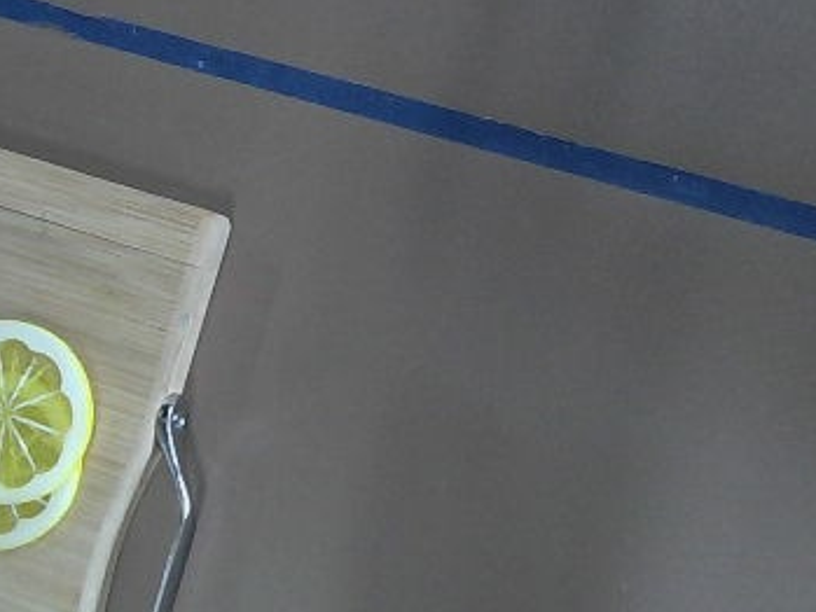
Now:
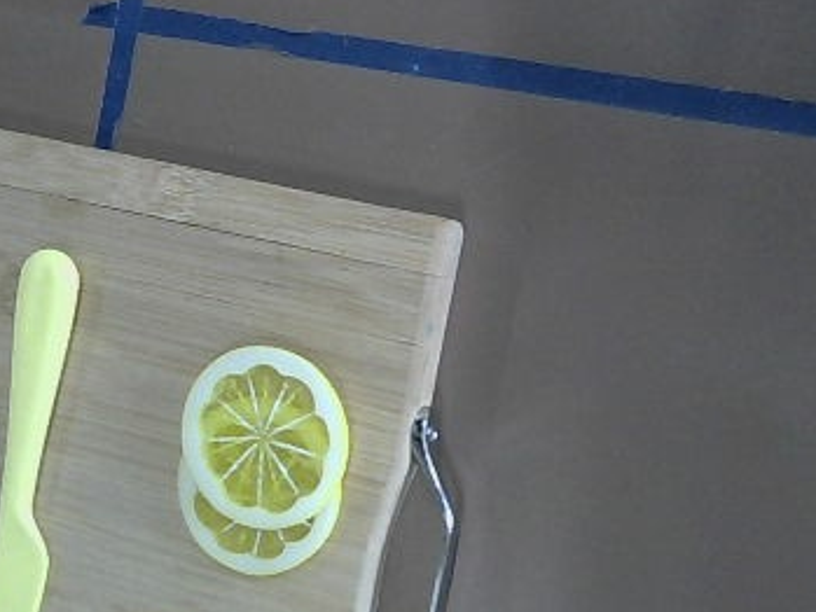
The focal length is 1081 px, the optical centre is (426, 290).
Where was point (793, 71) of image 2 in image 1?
[545, 108]
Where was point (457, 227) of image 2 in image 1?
[223, 222]
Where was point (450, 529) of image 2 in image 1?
[186, 515]
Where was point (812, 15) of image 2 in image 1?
[566, 58]
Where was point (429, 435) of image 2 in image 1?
[174, 422]
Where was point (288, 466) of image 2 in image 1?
[29, 442]
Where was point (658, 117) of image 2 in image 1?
[421, 137]
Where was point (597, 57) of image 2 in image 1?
[371, 74]
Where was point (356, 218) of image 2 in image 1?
[123, 202]
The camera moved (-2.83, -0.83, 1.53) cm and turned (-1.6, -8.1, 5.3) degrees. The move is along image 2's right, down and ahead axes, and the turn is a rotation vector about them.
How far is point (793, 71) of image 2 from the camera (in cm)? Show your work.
In image 1: (545, 108)
Lens distortion: small
With the camera's turn undone = (545, 108) rotated by (1.6, 8.1, -5.3) degrees = (685, 54)
Parallax in x = 685 - 793 = -108 px
Pixels from centre = 685 - 426 = 259 px
Depth = (focal length * move right - pixels from centre * move ahead) / parallax = (1081 * (-2.83) - 259 * 1.53) / (-108) = (-3059.23 - 396.27) / (-108) = -3455.5 / (-108) = 32.0 cm
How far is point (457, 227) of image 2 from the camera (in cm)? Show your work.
In image 1: (223, 222)
Lens distortion: small
With the camera's turn undone = (223, 222) rotated by (1.6, 8.1, -5.3) degrees = (371, 205)
Parallax in x = 371 - 457 = -86 px
Pixels from centre = 371 - 426 = -55 px
Depth = (focal length * move right - pixels from centre * move ahead) / parallax = (1081 * (-2.83) - (-55) * 1.53) / (-86) = (-3059.23 - (-84.15)) / (-86) = -2975.08 / (-86) = 34.6 cm
